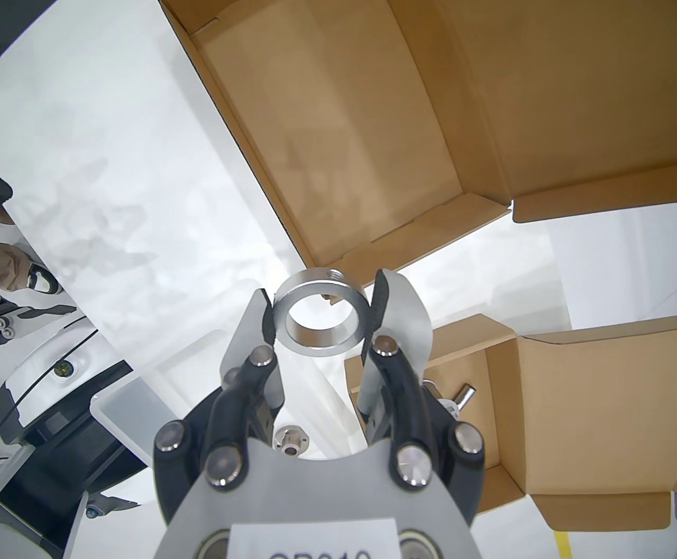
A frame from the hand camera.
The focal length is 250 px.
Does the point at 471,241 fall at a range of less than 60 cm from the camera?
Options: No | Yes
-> Yes
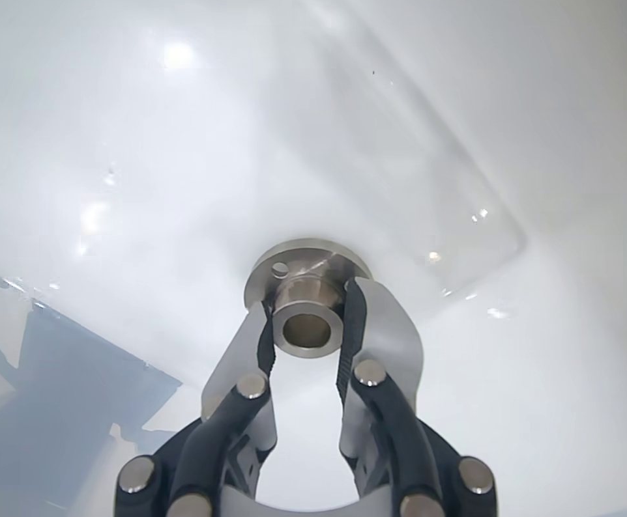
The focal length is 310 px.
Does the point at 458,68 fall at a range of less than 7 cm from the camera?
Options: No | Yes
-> No
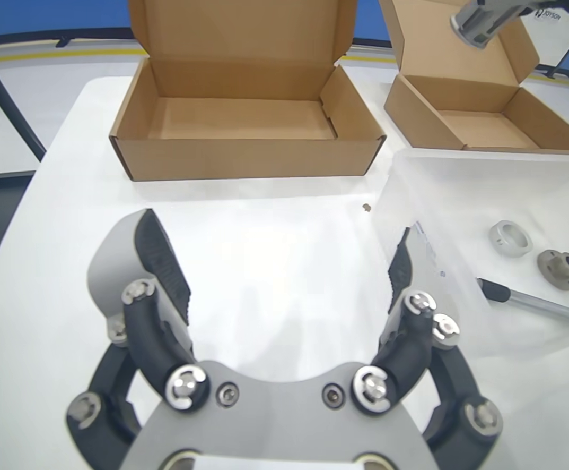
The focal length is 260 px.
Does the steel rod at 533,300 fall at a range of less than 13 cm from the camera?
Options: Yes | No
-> No
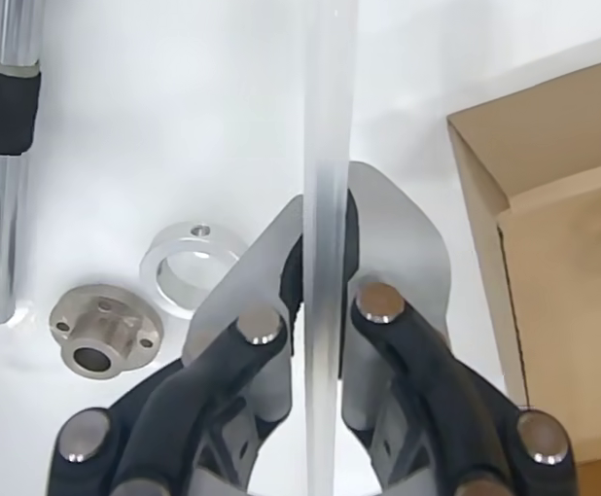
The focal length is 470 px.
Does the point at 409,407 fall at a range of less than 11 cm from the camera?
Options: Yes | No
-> Yes
